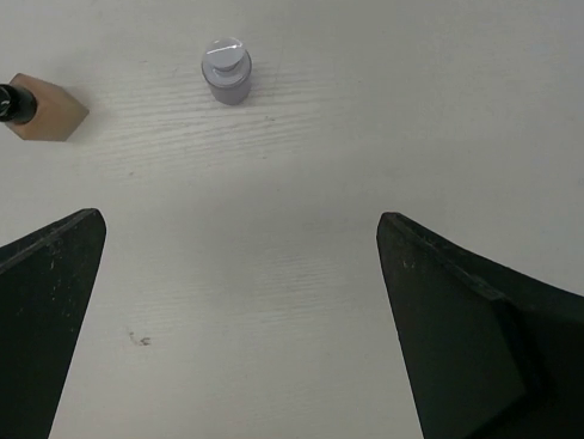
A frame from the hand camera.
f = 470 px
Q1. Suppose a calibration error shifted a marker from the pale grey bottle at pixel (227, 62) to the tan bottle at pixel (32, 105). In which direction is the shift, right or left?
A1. left

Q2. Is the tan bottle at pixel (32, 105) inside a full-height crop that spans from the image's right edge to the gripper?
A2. no

